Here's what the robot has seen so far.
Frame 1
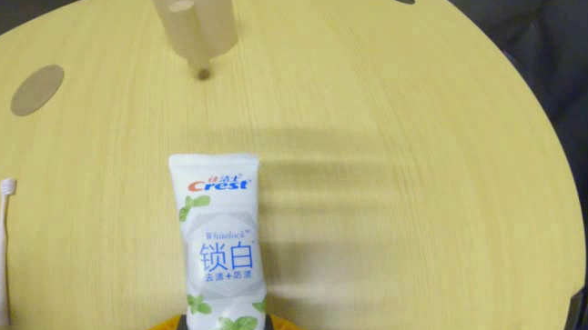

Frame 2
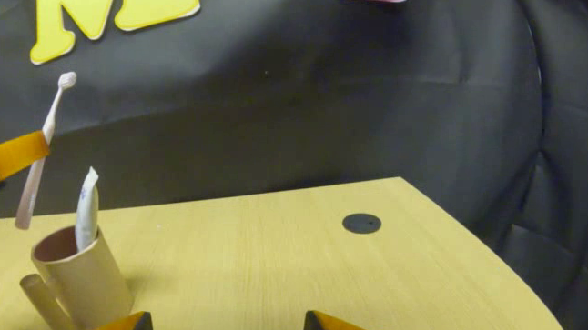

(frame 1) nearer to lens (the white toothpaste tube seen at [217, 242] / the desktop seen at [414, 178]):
The white toothpaste tube.
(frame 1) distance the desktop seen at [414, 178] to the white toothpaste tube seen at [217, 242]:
8 inches.
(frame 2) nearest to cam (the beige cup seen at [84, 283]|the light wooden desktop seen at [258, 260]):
The beige cup.
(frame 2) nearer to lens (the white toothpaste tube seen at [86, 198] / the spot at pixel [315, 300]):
The white toothpaste tube seen at [86, 198].
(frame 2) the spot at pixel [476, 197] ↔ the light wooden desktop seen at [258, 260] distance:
22 inches.
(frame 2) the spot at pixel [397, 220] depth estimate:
16 inches.
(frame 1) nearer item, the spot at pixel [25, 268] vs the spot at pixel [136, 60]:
The spot at pixel [25, 268].
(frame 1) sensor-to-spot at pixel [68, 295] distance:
7 inches.
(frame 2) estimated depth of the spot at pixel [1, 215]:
17 inches.
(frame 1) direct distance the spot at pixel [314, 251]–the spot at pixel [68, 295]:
9 inches.
